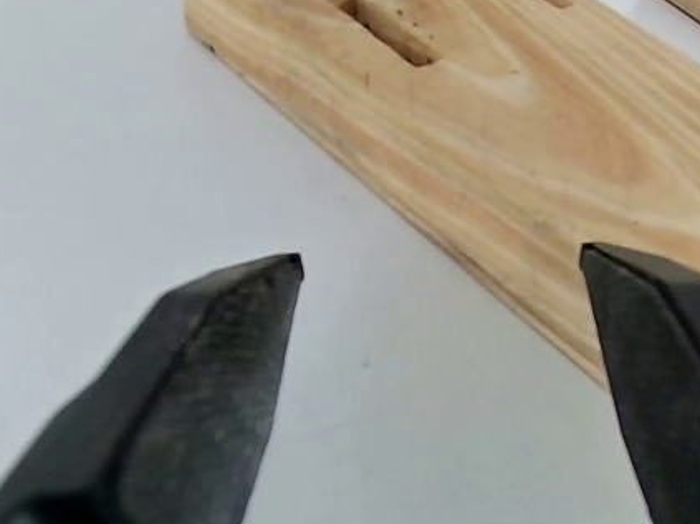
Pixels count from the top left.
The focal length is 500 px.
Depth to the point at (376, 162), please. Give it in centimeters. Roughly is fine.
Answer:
approx. 16 centimetres
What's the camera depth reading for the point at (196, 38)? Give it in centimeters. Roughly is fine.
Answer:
approx. 19 centimetres
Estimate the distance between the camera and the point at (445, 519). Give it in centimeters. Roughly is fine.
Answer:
approx. 11 centimetres
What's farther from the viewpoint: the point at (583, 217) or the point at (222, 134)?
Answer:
the point at (222, 134)
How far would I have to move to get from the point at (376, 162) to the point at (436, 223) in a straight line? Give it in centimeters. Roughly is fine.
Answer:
approx. 3 centimetres
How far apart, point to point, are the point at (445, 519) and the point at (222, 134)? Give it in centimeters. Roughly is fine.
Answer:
approx. 13 centimetres
